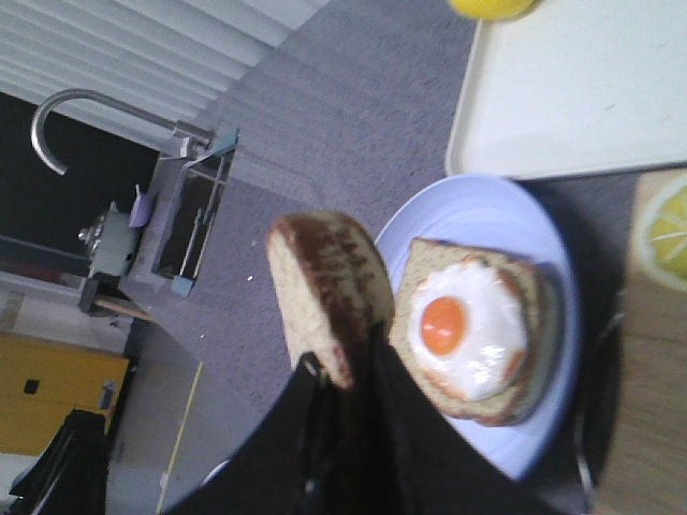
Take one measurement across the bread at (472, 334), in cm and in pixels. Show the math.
Physical size ~ 10.4 cm
Opposite edges: (451, 415), (495, 250)
Size in the image = sqrt((495 - 451)**2 + (415 - 250)**2) = 171 px
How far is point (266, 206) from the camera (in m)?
0.809
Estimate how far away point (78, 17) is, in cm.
118.7
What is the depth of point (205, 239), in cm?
107.7
